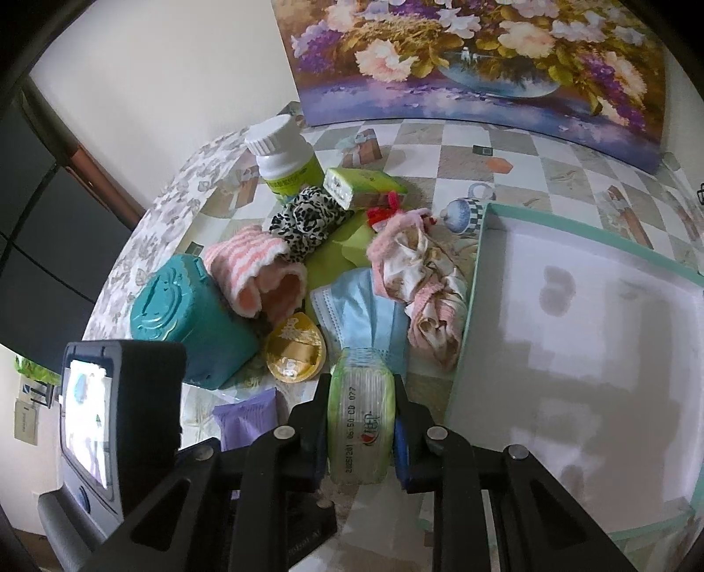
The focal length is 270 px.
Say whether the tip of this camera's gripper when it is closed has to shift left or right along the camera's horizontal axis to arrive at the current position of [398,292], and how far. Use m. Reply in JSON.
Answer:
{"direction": "right", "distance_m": 0.027}

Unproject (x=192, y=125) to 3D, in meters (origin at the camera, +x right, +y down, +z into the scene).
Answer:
(-0.452, -0.509, 0.511)

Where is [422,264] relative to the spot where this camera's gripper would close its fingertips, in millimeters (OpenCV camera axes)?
(41, -66, 39)

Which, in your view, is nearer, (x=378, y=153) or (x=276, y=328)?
(x=276, y=328)

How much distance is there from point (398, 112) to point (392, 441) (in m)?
0.41

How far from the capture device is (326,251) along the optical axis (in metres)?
0.24

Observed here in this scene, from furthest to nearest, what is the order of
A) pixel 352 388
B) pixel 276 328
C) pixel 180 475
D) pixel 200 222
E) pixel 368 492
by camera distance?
pixel 200 222 > pixel 276 328 > pixel 368 492 > pixel 352 388 > pixel 180 475

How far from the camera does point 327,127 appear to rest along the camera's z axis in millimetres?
367

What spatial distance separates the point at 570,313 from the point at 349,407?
18.2 centimetres

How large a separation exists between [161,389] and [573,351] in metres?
0.24

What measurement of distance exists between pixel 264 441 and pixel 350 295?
0.14m

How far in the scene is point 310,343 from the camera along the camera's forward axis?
190 millimetres

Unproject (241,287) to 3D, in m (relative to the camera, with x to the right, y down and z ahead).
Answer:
(-0.074, -0.014, 0.165)

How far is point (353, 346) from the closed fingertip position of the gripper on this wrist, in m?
0.06

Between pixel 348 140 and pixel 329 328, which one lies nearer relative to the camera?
pixel 329 328

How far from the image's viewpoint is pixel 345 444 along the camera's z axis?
0.09 metres

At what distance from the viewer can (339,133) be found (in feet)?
1.14

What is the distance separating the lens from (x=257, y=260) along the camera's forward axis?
166 mm

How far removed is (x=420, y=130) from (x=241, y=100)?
17.21 inches

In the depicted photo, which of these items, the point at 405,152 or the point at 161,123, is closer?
the point at 405,152

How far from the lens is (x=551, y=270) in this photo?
0.18 meters

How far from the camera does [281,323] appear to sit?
0.20 meters

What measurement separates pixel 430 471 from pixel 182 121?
88.4cm

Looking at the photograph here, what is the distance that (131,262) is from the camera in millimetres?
381

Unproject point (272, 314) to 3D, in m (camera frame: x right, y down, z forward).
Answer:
(-0.071, 0.004, 0.221)

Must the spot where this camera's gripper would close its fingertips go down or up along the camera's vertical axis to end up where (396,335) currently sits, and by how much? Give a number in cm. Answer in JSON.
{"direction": "up", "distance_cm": 2.0}

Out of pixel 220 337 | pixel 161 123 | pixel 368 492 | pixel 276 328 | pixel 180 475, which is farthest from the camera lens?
pixel 161 123
